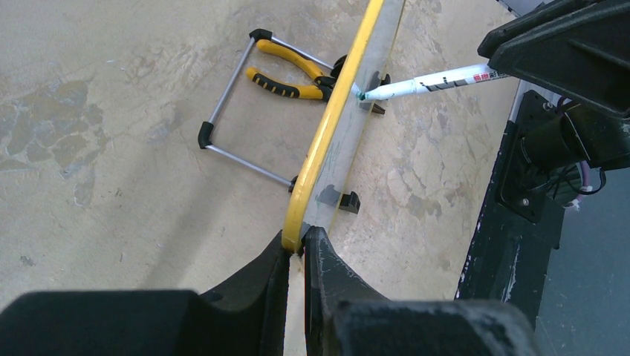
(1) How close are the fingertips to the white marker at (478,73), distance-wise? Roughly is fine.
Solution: Around 13 centimetres, I'd say.
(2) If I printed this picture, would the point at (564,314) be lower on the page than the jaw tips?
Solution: Yes.
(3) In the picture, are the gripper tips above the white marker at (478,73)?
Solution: No.
